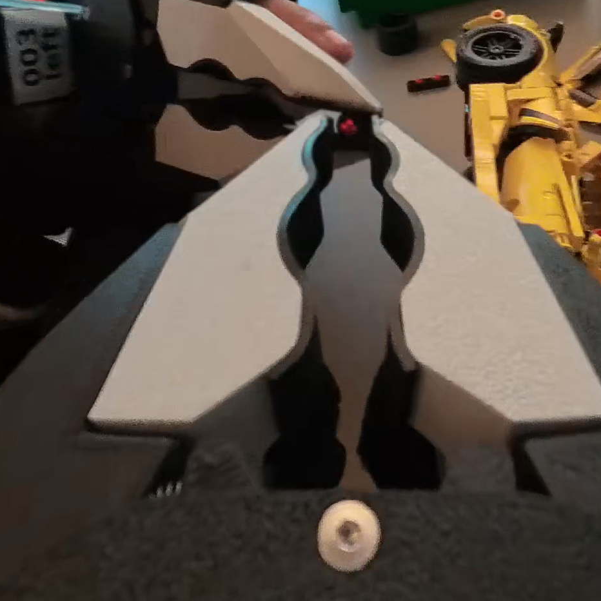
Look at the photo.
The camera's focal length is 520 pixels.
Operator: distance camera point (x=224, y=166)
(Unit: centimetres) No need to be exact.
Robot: 18 centimetres
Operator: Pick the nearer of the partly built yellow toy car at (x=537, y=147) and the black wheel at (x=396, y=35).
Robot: the partly built yellow toy car
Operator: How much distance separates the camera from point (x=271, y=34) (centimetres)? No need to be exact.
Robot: 15 centimetres
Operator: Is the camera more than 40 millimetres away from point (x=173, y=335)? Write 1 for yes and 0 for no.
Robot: 1
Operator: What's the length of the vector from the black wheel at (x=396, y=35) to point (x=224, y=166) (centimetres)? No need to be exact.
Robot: 36 centimetres
